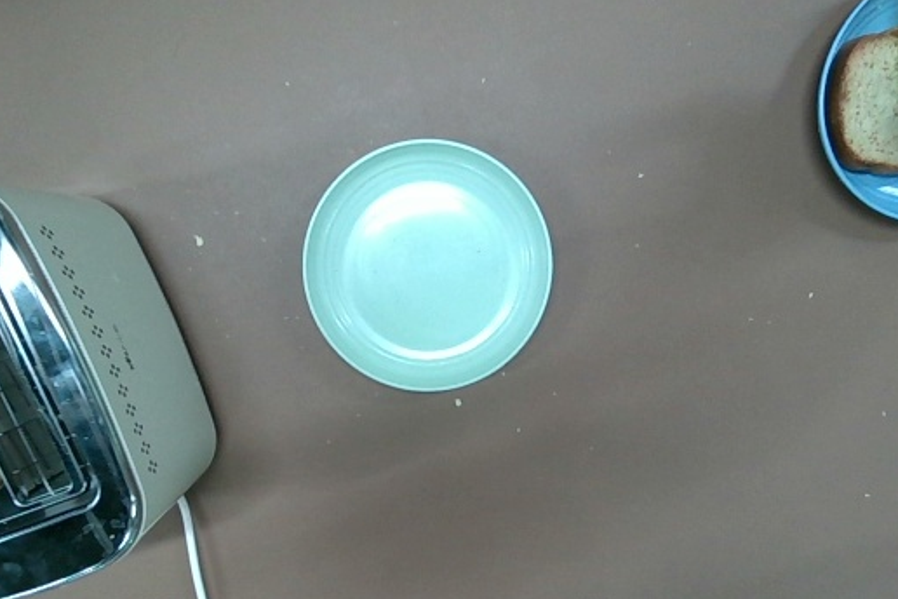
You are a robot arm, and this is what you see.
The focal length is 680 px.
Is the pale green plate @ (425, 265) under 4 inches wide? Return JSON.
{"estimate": false}

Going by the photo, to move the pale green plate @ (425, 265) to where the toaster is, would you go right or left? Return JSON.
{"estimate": "left"}

